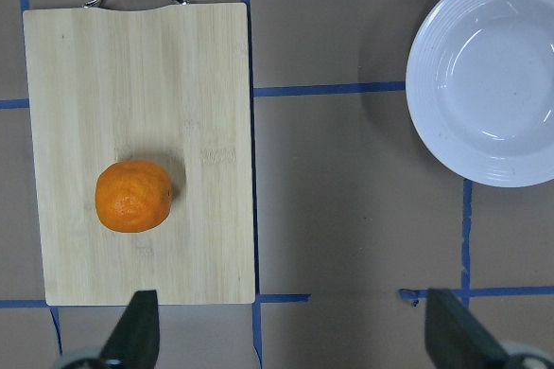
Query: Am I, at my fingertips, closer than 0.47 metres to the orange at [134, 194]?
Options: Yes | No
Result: Yes
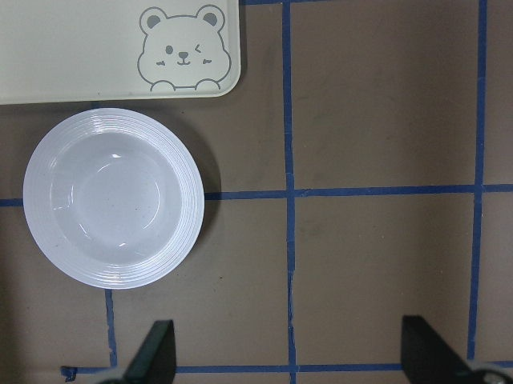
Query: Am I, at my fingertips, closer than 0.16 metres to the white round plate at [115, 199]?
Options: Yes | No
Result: No
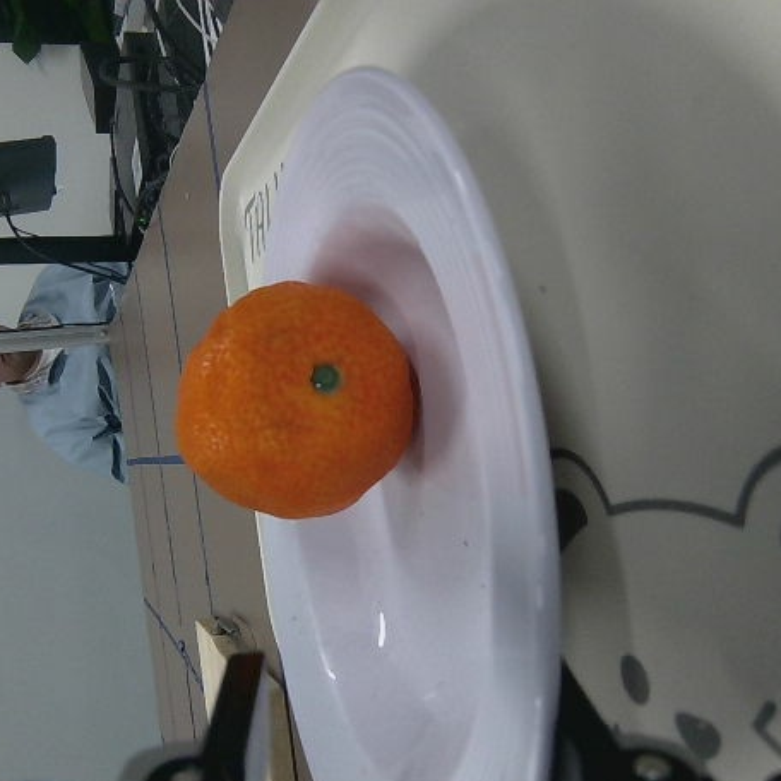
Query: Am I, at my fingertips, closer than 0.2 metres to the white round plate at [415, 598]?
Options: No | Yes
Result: Yes
